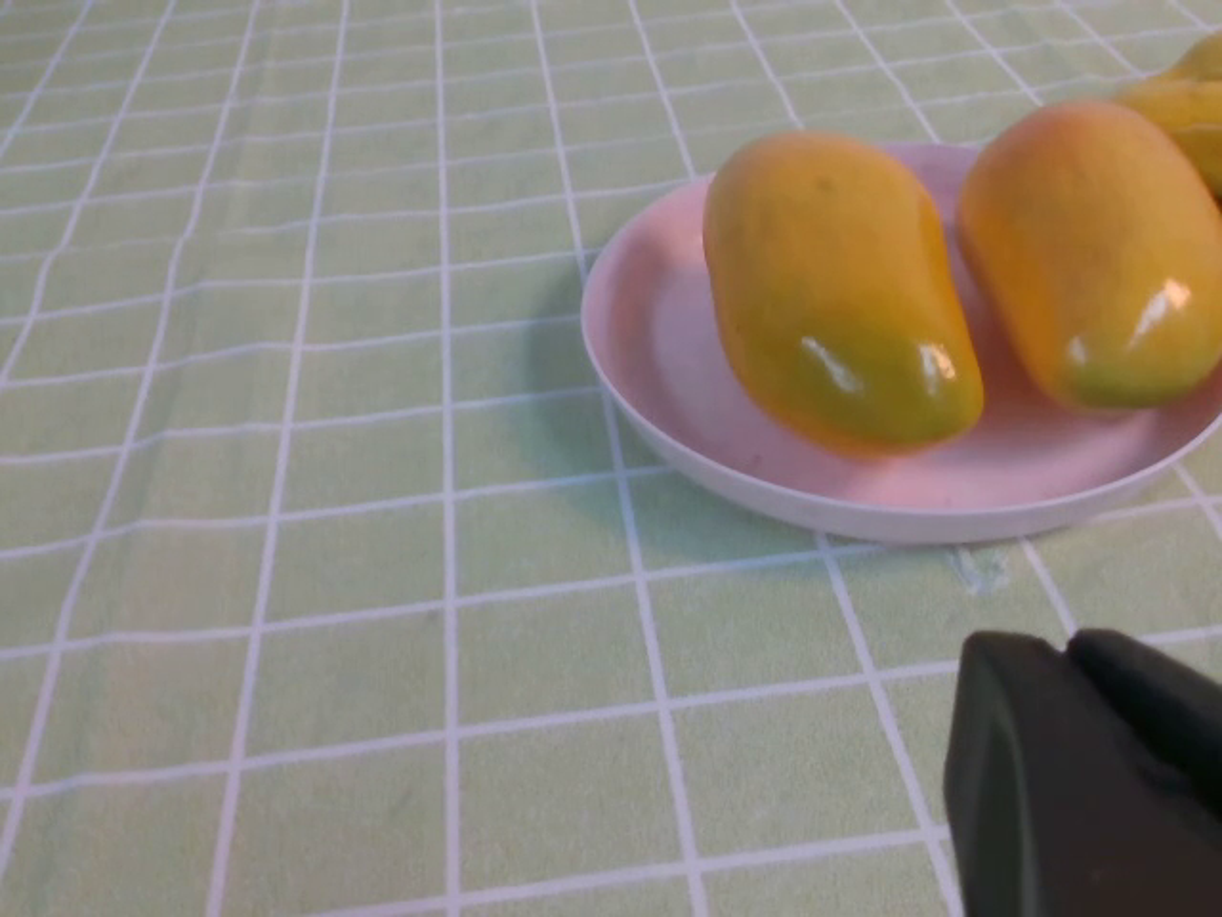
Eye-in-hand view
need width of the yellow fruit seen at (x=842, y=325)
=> Approximately 6.0 centimeters
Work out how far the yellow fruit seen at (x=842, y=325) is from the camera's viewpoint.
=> Approximately 28.1 centimeters
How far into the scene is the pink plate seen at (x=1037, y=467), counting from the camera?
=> Approximately 30.9 centimeters
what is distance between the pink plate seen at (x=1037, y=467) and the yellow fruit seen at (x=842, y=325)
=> Approximately 7.3 centimeters
